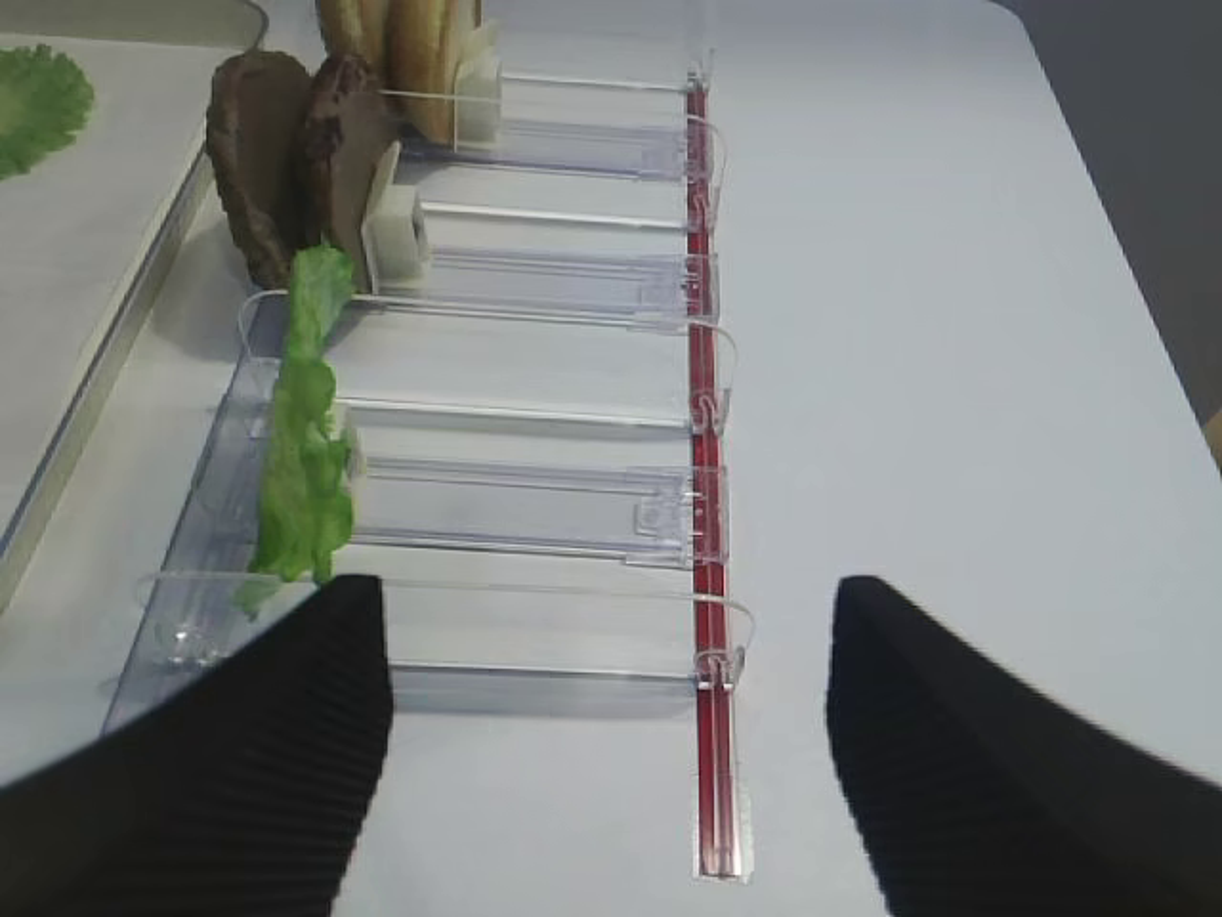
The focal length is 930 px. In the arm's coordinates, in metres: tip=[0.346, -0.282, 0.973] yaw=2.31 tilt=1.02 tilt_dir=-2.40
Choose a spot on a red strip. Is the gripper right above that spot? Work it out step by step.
Red strip: at (715, 715)
Where the gripper would land: (609, 893)
Gap right in the picture ≈ 0.034 m
Gap up in the picture ≈ 0.052 m
Picture right, in the arm's axes = (cos(yaw), sin(yaw)) = (cos(2.31), sin(2.31)) = (-0.674, 0.739)
Picture up, in the arm's axes = (-sin(yaw), cos(yaw)) = (-0.739, -0.674)
Move = gap right · picture right + gap up · picture up = 0.034 · (-0.674, 0.739) + 0.052 · (-0.739, -0.674) = (-0.061, -0.010) m
New position = tip + move = (0.346, -0.282) + (-0.061, -0.010) = (0.285, -0.292) m
Length of the move = √((-0.061)² + (-0.010)²) = 0.062 m
Lined up (within 0.02 m)? 0.062 ≥ 0.02, so no
